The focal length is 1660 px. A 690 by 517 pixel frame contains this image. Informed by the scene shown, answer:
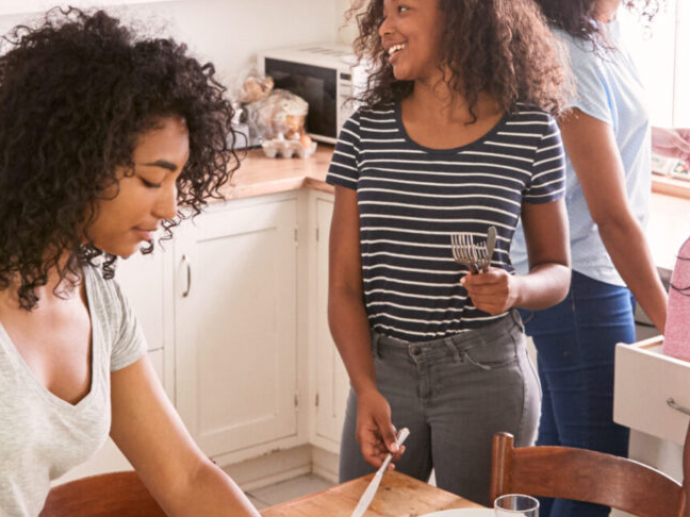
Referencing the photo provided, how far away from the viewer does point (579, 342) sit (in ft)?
10.3

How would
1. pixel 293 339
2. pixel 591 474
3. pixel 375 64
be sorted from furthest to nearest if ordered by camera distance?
pixel 293 339, pixel 375 64, pixel 591 474

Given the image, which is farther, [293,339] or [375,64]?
[293,339]

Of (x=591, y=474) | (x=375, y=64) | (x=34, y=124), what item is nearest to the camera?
(x=34, y=124)

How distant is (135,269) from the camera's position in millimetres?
4118

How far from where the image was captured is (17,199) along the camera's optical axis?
5.58 feet

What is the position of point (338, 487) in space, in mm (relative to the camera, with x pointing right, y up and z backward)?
(-10, -341, -2511)

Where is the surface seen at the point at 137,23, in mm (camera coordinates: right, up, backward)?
(-237, 269, -1895)

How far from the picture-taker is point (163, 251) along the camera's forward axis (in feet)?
13.7

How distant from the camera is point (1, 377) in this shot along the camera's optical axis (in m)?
1.74

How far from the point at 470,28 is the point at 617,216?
503 millimetres

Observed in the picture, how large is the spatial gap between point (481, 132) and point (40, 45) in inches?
42.6

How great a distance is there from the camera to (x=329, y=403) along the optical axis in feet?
14.9

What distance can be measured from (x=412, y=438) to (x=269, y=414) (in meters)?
1.84

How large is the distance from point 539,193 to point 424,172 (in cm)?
20

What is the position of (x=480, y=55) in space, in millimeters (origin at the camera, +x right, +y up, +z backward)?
(218, 325, -2655)

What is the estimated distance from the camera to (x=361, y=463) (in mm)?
2789

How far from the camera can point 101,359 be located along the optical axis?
1.89m

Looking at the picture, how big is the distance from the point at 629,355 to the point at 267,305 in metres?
1.57

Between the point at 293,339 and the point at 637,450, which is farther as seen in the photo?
the point at 293,339

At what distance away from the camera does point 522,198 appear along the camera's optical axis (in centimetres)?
272

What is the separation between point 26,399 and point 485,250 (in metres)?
1.06

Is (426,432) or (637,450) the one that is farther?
(637,450)
